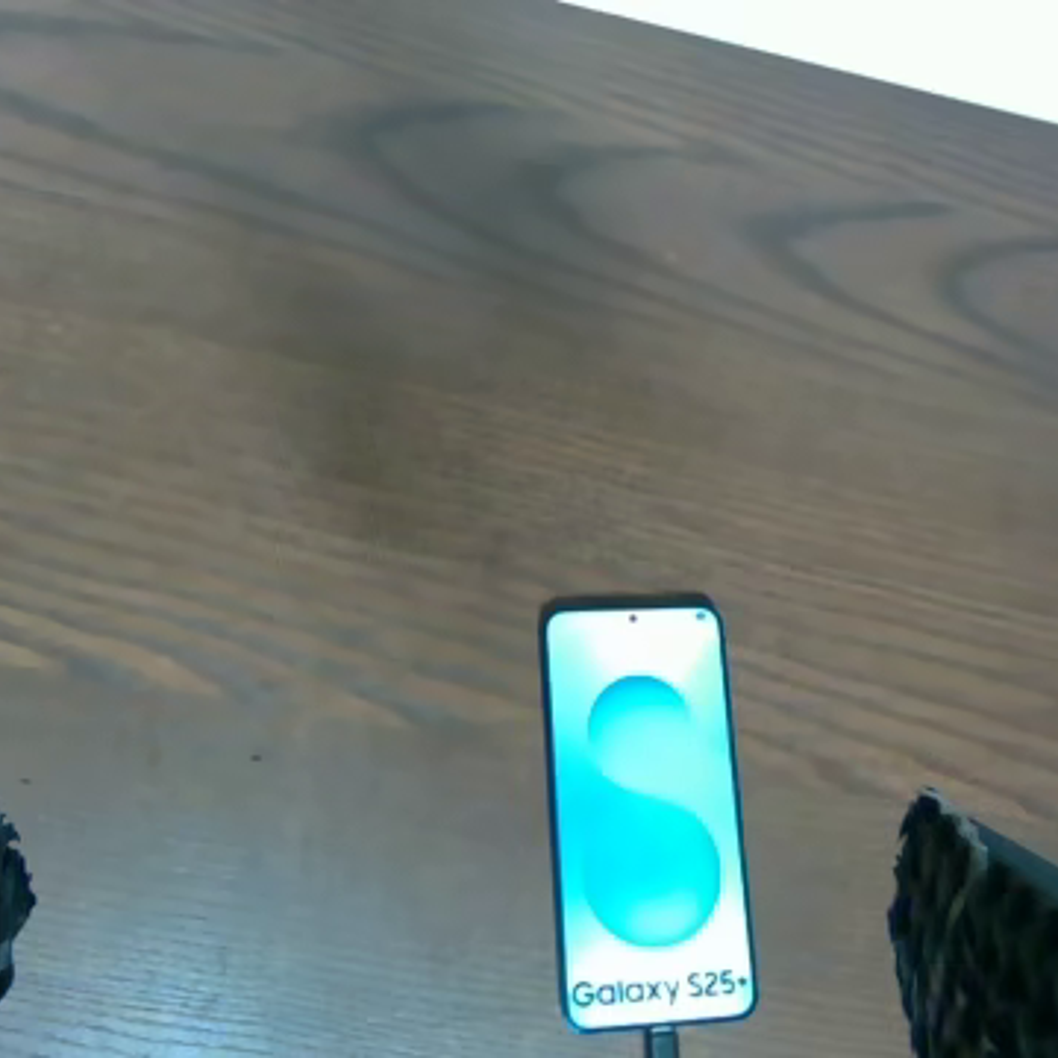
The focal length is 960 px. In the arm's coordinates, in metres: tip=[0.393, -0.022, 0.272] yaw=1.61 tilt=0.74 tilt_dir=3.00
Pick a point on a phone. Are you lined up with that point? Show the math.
Phone: at (633, 671)
Where the gripper would land, going straight down: (347, 813)
Gap right in the picture ≈ 0.110 m
Gap up in the picture ≈ 0.055 m
Picture right, in the arm's axes = (cos(yaw), sin(yaw)) = (cos(1.61), sin(1.61)) = (-0.039, 0.999)
Picture up, in the arm's axes = (-sin(yaw), cos(yaw)) = (-0.999, -0.039)
Move = gap right × picture right + gap up × picture up = 0.110 × (-0.039, 0.999) + 0.055 × (-0.999, -0.039) = (-0.059, 0.108) m
Target = tip + move = (0.393, -0.022) + (-0.059, 0.108) = (0.334, 0.086) m
Length of the move = √((-0.059)² + 0.108²) = 0.123 m
Lined up (within 0.02 m)? 0.123 ≥ 0.02, so no
